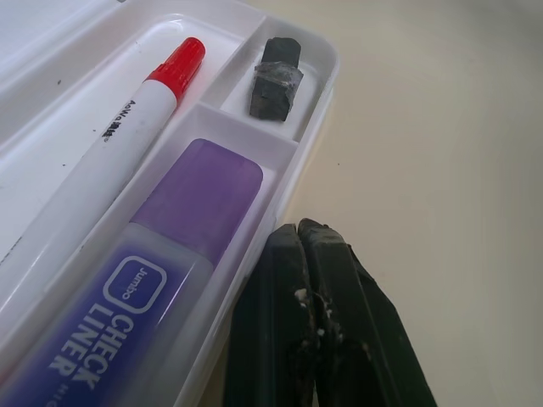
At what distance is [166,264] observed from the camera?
8.0 centimetres

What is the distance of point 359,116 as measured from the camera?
0.471ft

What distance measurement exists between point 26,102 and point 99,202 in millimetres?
50

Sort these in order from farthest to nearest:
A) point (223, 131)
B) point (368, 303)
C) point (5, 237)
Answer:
1. point (223, 131)
2. point (5, 237)
3. point (368, 303)

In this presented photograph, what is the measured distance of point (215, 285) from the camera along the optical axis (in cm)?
8.8

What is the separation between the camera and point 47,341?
0.067m

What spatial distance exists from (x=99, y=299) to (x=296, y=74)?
0.329 ft

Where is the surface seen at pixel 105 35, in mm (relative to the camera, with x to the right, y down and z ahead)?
(-64, -66, 128)

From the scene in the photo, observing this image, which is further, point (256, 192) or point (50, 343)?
point (256, 192)

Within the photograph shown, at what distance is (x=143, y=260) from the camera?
78 millimetres

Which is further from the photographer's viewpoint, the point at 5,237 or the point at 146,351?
the point at 5,237

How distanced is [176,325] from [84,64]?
0.104m

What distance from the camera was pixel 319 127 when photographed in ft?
0.432

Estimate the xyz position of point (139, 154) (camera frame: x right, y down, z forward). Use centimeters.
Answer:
(-4.1, -1.6, 10.5)

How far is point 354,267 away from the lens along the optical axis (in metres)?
0.071

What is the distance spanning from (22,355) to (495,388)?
4.80 inches

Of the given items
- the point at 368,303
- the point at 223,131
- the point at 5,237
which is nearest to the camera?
the point at 368,303

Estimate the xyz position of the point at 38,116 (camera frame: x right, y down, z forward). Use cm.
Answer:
(-7.9, -3.0, 11.2)

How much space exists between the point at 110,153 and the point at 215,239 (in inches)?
1.67

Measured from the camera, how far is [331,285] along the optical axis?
0.213 feet

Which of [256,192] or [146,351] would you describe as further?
[256,192]

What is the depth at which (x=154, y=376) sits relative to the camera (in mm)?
72
